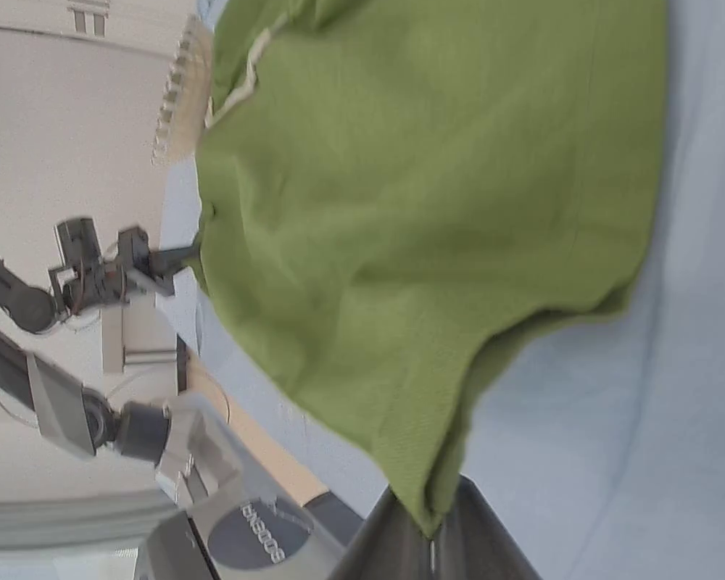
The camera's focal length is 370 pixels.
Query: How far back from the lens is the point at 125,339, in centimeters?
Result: Approximately 318.4 centimeters
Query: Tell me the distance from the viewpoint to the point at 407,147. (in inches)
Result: Approximately 5.9 inches
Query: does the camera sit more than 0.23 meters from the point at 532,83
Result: Nope
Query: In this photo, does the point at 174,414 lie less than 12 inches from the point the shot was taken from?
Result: Nope
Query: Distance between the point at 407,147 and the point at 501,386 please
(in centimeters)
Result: Approximately 10.2 centimeters
